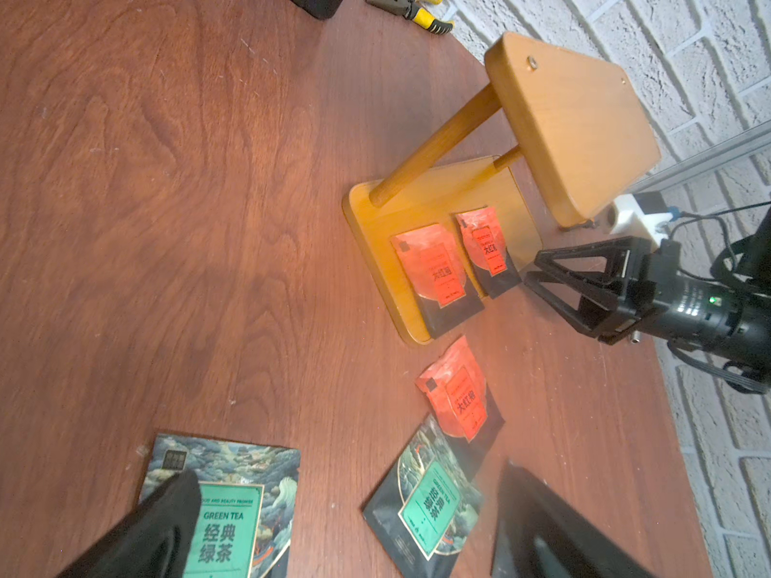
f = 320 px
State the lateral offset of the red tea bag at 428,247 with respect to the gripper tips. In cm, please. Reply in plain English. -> Compared with the fingertips, the red tea bag at 428,247 sits off to the side by 6.9 centimeters to the right.
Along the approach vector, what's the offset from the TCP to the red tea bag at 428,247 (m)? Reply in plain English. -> The approach-axis offset between the TCP and the red tea bag at 428,247 is 0.219 meters.
